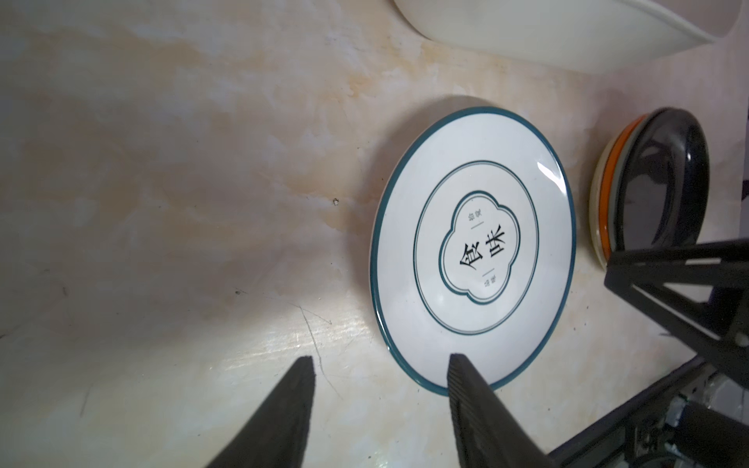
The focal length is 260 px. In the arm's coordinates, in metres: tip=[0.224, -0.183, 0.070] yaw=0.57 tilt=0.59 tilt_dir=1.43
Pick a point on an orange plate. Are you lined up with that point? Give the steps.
Orange plate: pixel (604, 203)
Spot straight below the gripper: (331, 314)
Gap right in the image ≈ 0.227 m
Gap up in the image ≈ 0.062 m
Image right, in the arm's axes = (cos(yaw), sin(yaw)) = (cos(0.57), sin(0.57)) = (0.842, 0.540)
Image up, in the arm's axes = (-sin(yaw), cos(yaw)) = (-0.540, 0.842)
Move = gap right × image right + gap up × image up = 0.227 × (0.842, 0.540) + 0.062 × (-0.540, 0.842) = (0.158, 0.175) m
New position = tip + move = (0.224, -0.183) + (0.158, 0.175) = (0.382, -0.008) m
Length of the move = √(0.158² + 0.175²) = 0.236 m
Lined up (within 0.02 m)? 0.236 ≥ 0.02, so no
